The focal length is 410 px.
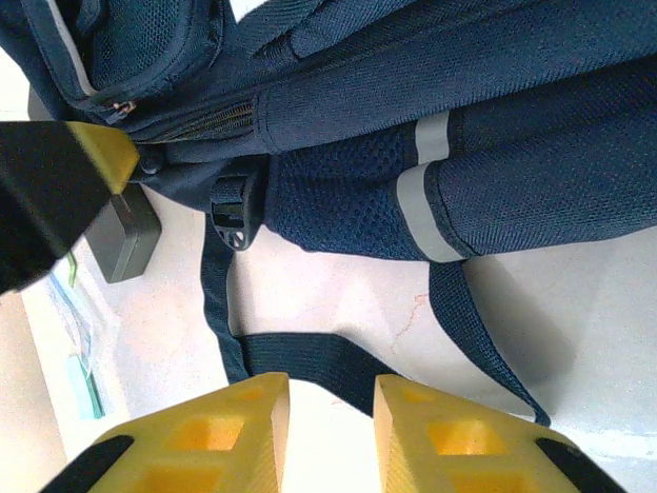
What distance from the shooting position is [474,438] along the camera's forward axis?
0.234ft

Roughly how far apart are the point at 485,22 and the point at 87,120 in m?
0.212

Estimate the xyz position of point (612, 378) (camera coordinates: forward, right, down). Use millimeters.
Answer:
(126, 87, 41)

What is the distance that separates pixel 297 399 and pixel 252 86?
0.537 feet

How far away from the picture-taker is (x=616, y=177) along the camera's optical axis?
0.089m

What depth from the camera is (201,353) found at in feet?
0.953

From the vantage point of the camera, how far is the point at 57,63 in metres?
0.197

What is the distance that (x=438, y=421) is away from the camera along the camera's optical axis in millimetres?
71

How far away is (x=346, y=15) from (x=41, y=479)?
84.1 cm

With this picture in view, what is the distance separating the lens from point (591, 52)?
0.090 meters

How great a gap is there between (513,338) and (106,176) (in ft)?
0.594

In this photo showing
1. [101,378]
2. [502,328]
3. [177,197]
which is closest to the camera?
[502,328]

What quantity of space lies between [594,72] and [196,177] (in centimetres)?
17.2

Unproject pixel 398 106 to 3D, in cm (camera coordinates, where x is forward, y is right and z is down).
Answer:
(11.9, 2.0, -4.0)

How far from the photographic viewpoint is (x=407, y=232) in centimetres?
12.9

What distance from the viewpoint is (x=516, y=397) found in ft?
0.481

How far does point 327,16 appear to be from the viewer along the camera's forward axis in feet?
0.388

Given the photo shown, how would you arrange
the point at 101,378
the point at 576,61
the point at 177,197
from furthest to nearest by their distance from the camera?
the point at 101,378 → the point at 177,197 → the point at 576,61

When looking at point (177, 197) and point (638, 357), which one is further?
point (177, 197)

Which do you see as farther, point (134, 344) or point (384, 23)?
point (134, 344)

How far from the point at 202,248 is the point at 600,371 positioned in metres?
0.206

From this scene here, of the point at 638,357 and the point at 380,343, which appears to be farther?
the point at 380,343

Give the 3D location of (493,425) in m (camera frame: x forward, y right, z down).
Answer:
(0.068, 0.027, 0.030)
